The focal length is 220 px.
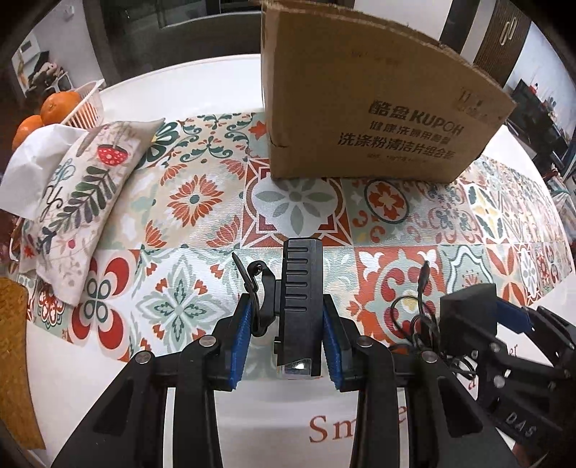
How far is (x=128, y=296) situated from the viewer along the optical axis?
14.8 centimetres

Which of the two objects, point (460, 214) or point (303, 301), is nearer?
point (303, 301)

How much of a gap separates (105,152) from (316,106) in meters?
0.201

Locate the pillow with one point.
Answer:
[79,202]

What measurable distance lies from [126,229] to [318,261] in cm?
18.4

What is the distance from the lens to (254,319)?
0.106 m

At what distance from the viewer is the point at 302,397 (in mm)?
128

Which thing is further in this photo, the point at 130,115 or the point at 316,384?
the point at 130,115

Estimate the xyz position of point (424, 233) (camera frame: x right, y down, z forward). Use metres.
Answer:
(0.138, -0.012, 0.188)

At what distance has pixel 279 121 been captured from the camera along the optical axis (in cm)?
13.6

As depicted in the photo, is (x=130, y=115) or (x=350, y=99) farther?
(x=130, y=115)

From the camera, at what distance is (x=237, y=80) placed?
299 mm

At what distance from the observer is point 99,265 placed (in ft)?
0.513

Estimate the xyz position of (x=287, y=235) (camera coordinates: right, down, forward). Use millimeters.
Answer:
(2, -8, 179)

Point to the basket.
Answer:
(85, 104)

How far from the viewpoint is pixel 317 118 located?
13.4cm

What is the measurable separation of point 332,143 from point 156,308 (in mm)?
190

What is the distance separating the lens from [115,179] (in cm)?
16.4

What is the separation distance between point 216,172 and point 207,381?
19.0 cm
